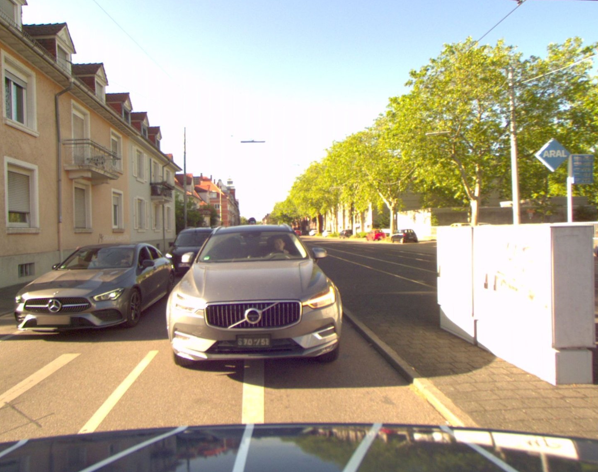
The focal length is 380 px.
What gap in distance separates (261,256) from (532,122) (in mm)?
28593

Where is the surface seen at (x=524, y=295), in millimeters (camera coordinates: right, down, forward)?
(2039, 549, 3813)

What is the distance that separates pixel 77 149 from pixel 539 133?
31126 mm

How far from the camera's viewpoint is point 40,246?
1175 cm

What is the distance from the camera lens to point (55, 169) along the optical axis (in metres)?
12.8

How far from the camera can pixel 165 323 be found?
12.7 ft

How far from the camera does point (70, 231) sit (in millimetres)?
13799

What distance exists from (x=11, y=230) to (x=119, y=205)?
30.6 ft

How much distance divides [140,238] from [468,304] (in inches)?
857

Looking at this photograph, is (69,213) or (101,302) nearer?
(101,302)

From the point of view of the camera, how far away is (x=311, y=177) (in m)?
78.5

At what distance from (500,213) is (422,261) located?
34682 mm

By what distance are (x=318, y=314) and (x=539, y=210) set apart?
162 feet

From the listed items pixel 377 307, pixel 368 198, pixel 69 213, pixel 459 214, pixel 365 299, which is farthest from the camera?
pixel 368 198

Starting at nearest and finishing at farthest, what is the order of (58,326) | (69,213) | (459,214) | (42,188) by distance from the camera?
(58,326) → (42,188) → (69,213) → (459,214)

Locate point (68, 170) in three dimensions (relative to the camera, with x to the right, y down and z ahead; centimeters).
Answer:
(-891, -250, 1335)

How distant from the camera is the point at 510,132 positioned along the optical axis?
32.1 metres

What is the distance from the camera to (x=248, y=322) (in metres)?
3.51

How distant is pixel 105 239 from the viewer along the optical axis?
17.2 metres

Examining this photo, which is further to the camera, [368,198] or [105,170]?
[368,198]

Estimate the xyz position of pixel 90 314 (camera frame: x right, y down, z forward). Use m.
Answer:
(-3.13, 1.16, 5.22)

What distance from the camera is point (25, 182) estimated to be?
11.2 metres

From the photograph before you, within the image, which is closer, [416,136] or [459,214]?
[416,136]
